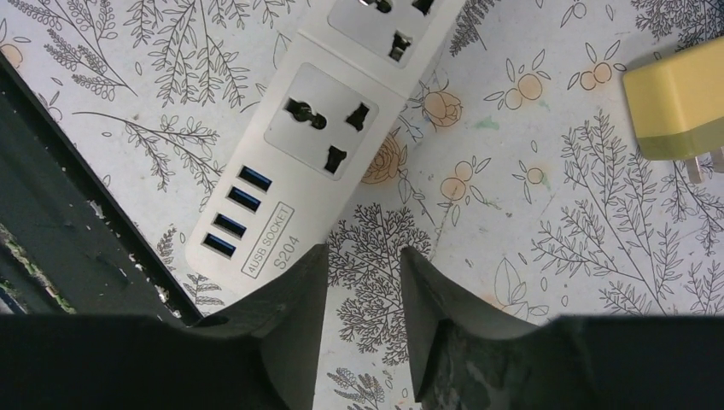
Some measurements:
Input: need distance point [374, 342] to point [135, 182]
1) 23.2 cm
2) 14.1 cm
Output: 2)
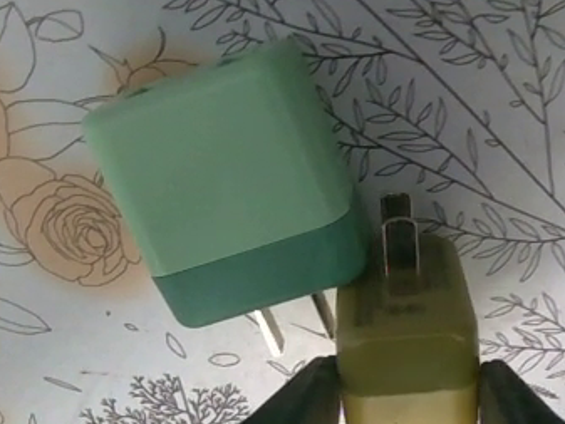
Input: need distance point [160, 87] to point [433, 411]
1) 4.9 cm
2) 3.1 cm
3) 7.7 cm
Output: 3)
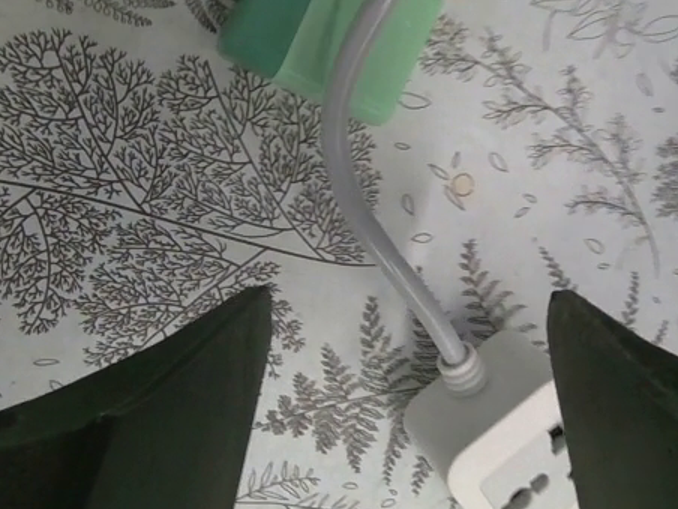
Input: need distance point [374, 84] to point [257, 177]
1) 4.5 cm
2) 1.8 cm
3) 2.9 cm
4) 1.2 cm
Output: 1)
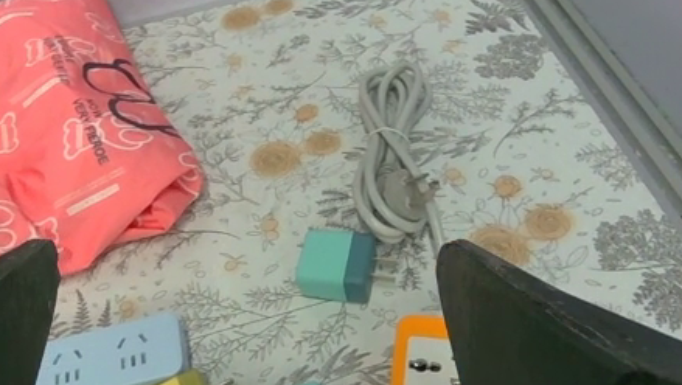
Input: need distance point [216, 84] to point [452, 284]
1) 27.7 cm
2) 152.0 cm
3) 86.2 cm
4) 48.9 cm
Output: 4)
